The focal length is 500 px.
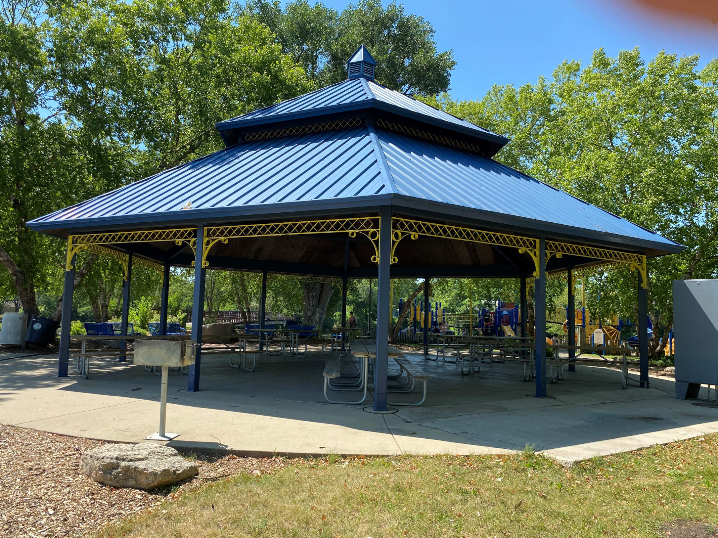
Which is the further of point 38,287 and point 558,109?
point 558,109

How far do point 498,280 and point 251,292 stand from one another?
15.6 m

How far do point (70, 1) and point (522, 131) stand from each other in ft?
68.6

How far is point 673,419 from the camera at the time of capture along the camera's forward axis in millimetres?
7914

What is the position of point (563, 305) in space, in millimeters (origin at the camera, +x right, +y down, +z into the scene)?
(23645, 4173, 58000)

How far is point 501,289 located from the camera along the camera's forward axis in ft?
80.7

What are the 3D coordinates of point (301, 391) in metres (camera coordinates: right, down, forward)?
(-1.08, 2.32, 9.47)

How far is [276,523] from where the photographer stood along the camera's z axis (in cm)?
379

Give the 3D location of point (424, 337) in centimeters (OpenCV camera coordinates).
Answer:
(238, 250, 1825)

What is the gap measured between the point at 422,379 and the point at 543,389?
114 inches

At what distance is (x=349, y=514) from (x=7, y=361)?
12690mm

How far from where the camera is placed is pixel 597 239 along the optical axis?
9727 mm

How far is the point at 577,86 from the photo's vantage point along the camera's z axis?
74.9ft

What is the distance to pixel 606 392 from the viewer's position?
1039 cm

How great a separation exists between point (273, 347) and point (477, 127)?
11750 mm

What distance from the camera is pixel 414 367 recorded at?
554 inches

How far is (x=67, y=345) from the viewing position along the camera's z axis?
1045cm

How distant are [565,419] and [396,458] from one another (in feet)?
11.2

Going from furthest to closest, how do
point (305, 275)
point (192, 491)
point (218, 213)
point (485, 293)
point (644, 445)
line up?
point (485, 293) → point (305, 275) → point (218, 213) → point (644, 445) → point (192, 491)

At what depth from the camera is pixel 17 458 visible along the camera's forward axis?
5.14 m

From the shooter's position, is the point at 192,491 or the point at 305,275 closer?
the point at 192,491

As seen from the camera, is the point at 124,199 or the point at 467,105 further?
the point at 467,105

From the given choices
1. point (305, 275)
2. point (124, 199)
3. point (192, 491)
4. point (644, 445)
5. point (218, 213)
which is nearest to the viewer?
point (192, 491)
